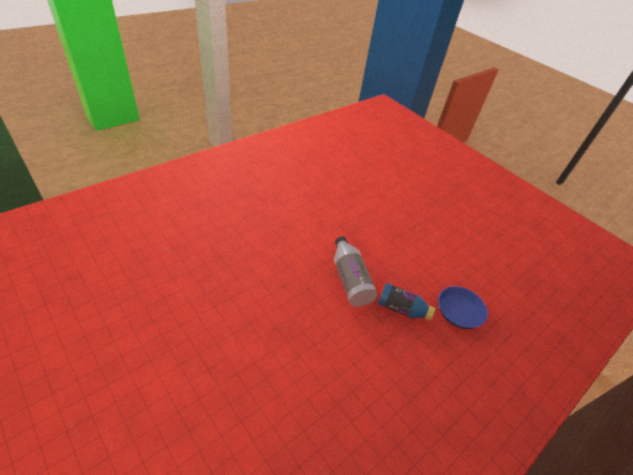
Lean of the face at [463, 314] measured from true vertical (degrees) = 90 deg
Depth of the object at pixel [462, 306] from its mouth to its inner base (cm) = 1.8 cm
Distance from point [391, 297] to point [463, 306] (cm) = 19.3 cm
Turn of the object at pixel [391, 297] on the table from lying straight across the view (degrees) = 24 deg
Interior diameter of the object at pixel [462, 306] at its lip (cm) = 10.8 cm
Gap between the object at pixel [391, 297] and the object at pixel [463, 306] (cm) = 2.0 cm
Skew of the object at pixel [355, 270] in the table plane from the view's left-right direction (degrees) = 76 deg
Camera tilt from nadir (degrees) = 44 deg
